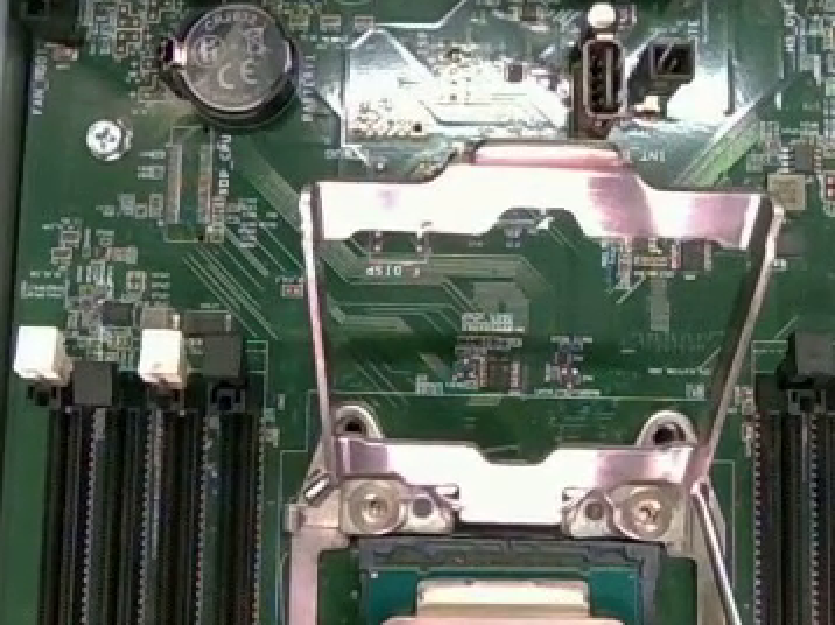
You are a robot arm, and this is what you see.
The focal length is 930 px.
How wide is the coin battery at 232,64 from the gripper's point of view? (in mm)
23mm

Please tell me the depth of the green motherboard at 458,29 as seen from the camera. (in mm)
172mm

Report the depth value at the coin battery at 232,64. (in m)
0.166m

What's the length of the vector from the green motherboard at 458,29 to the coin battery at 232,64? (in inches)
1.7in

